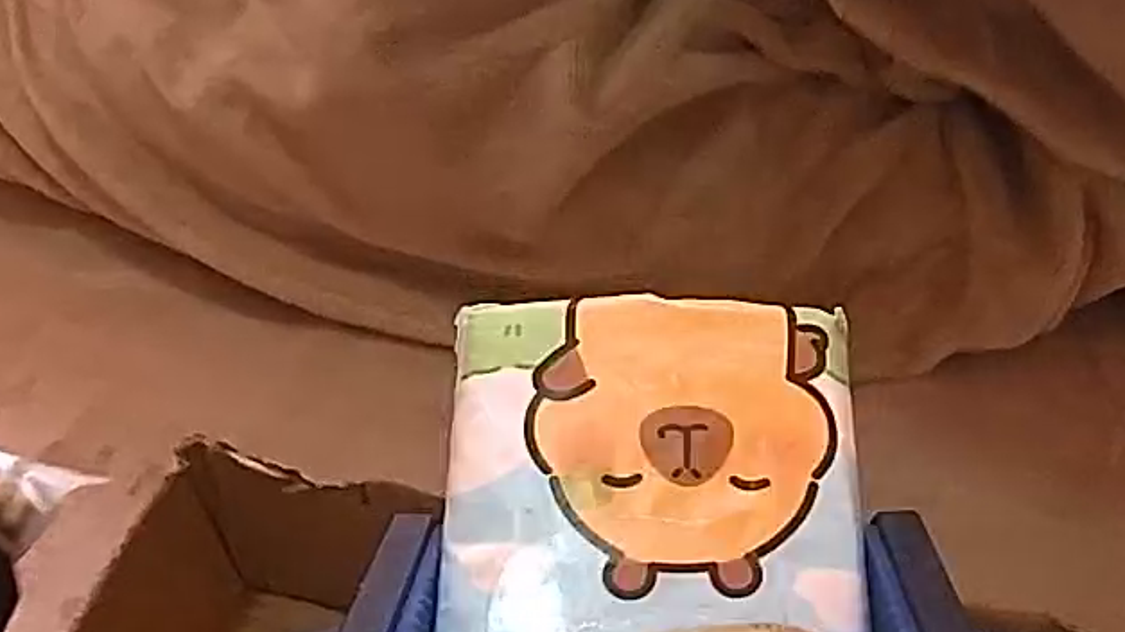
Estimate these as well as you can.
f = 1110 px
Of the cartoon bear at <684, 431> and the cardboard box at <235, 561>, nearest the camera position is the cartoon bear.
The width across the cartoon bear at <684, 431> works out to 33 mm.
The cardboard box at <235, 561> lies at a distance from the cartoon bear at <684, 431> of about 255 mm.
